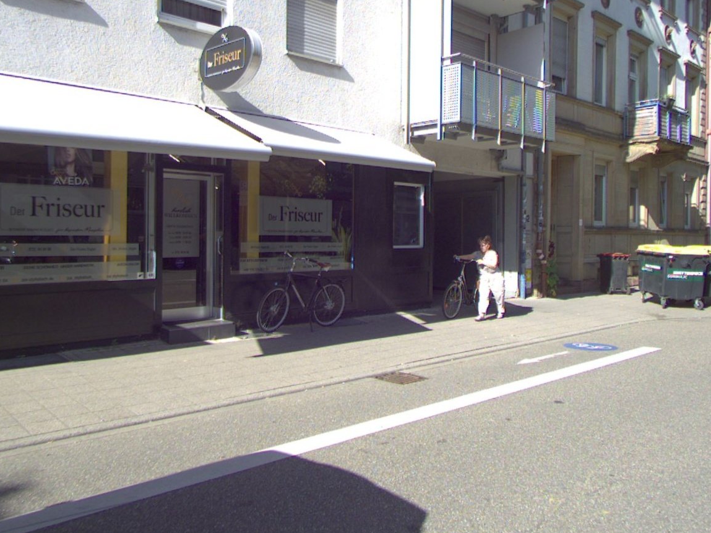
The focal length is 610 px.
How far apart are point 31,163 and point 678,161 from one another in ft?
66.9

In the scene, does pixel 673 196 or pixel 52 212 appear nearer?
pixel 52 212

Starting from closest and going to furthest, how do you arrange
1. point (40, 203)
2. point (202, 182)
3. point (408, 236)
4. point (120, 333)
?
point (40, 203) < point (120, 333) < point (202, 182) < point (408, 236)

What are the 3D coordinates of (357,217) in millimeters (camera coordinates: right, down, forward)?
(20, -835, 10768)

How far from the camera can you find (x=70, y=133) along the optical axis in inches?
212

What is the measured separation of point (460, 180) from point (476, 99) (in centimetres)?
517

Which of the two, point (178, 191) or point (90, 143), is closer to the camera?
point (90, 143)

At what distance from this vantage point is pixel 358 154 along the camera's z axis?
855 centimetres

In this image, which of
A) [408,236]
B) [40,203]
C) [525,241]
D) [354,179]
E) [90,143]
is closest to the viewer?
[90,143]

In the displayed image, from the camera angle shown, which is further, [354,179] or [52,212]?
[354,179]

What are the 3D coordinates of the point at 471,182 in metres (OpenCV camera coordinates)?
(2.89, -2.03, 15.66)

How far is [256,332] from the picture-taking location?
893 cm

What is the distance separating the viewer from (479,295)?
11.8 meters

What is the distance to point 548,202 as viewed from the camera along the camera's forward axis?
15322 mm

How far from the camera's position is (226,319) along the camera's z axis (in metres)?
8.79

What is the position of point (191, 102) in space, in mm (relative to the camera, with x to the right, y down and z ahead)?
(-2218, -2127, 8051)

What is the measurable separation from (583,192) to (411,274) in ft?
22.8

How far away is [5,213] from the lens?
22.0ft

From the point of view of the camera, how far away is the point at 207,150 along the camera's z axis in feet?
21.2

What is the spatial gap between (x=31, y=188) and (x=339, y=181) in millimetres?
5230

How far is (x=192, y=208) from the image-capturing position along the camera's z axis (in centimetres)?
886

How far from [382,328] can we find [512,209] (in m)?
6.23

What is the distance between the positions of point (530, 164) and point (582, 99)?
3.19m
